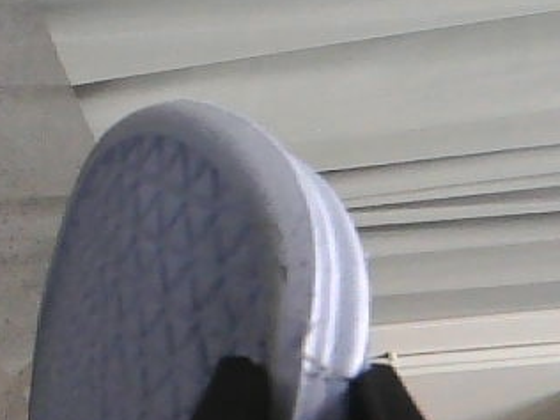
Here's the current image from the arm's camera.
How far into the scene is the spot at pixel 153,36, counting from the camera?
Answer: Roughly 81.4 centimeters.
So how far away from us is the spot at pixel 250,31 in this picture?
Answer: Roughly 82.0 centimeters.
Given 200 centimeters, is the spot at pixel 41,149 nearer the camera than that?
Answer: Yes.
